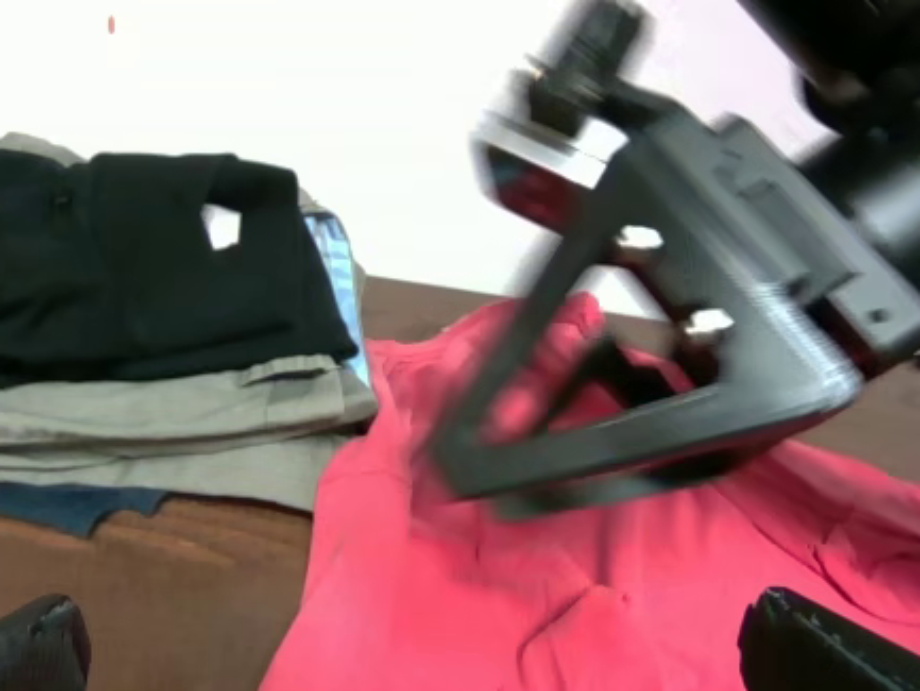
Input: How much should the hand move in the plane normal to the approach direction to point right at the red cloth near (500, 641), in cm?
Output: Right: 3.6 centimetres / down: 15.9 centimetres.
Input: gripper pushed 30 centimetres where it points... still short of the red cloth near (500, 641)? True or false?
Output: False.
